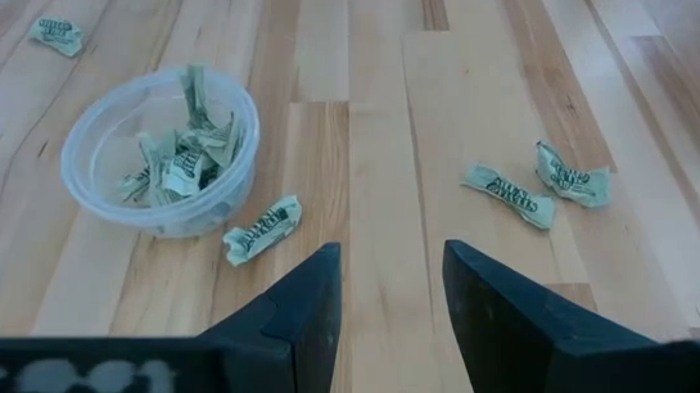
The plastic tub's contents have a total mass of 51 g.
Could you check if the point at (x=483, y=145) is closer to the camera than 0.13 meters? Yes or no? No
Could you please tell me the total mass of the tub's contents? 51 g
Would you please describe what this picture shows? A gripper is positioned over a wooden surface with a clear plastic tub of wrapped candies and several more candies scattered around it.
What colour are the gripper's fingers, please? The gripper's fingers are black.
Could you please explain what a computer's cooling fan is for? It moves air through the computer to carry heat away from its components.
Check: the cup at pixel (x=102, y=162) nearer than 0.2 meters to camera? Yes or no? No
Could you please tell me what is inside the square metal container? The container is round and plastic; it holds wrapped candies.
